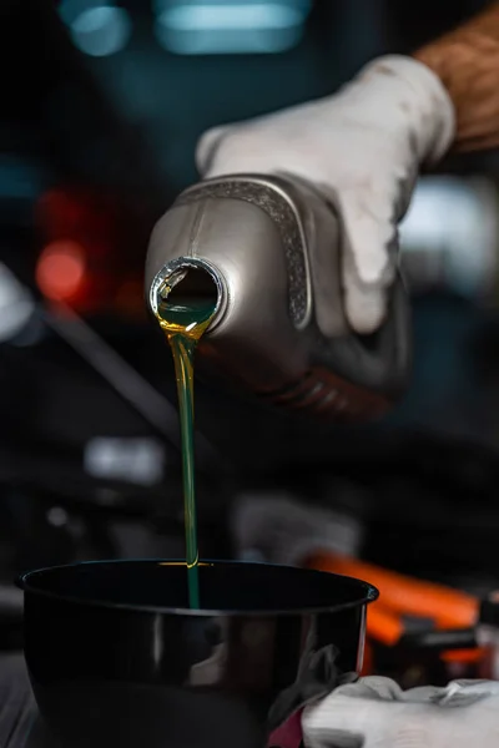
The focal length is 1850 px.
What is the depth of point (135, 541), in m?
1.356
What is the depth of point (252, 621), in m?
0.717
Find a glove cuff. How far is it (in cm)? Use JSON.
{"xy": [416, 102], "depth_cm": 115.2}
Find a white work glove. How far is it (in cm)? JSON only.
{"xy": [351, 163], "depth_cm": 107.1}
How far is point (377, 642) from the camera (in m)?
1.057
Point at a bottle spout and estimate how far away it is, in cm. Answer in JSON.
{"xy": [190, 286], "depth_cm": 86.3}
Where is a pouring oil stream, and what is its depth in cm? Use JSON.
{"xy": [184, 348], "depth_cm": 85.1}
